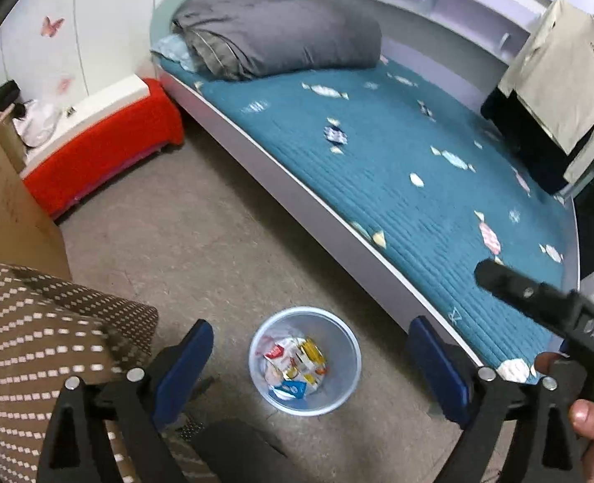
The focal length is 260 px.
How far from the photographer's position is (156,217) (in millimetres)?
947

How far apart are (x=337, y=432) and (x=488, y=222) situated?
78.5cm

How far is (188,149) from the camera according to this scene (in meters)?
1.170

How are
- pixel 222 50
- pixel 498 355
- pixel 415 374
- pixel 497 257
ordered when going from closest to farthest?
pixel 498 355
pixel 497 257
pixel 222 50
pixel 415 374

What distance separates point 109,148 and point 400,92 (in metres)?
1.303

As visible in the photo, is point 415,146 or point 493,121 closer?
point 415,146

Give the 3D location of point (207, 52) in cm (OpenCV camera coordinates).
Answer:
(-31.5, -64.9, 65.9)

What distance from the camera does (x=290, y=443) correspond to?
0.602 m

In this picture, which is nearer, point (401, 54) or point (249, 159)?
point (249, 159)

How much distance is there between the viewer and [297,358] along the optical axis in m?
0.699

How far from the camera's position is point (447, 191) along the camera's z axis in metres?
0.602

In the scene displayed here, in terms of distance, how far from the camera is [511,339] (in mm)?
391

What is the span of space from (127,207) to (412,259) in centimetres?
111.9

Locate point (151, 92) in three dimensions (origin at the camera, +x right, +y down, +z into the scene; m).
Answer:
(-0.650, -0.661, 0.852)

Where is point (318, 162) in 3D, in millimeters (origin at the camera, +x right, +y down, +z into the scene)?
(50, -188, 586)

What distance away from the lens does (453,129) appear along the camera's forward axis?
0.836 m

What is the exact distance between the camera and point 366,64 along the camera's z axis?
100.9cm

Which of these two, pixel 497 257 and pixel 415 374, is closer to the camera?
pixel 497 257

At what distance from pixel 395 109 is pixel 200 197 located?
2.832ft

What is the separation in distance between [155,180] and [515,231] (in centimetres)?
144.6

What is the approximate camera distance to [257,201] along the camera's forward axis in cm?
104.5

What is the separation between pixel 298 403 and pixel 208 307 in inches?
16.59

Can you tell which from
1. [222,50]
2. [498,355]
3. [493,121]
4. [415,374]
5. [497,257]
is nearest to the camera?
[498,355]
